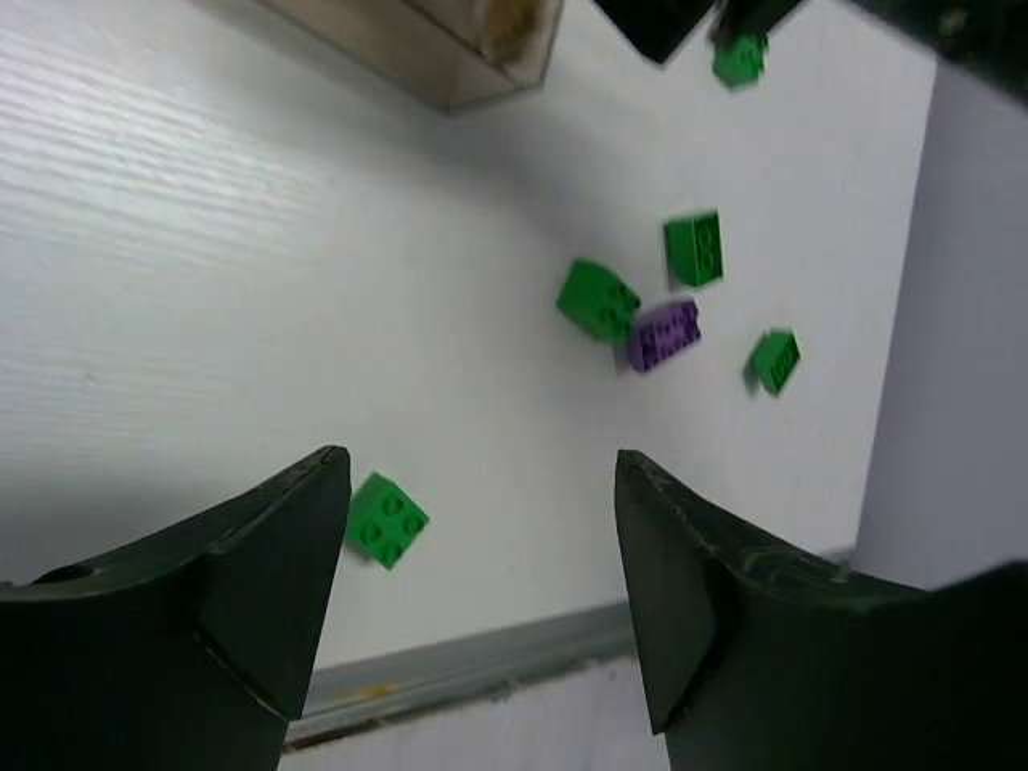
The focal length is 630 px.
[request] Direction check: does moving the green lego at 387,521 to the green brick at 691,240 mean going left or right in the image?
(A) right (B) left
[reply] (A)
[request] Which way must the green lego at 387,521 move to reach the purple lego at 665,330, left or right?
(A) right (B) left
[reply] (A)
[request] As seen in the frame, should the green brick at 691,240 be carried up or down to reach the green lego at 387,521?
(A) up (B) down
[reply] (B)
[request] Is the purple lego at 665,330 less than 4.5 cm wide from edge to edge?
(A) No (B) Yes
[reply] (B)
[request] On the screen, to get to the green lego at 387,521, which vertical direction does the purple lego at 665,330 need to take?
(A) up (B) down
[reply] (B)
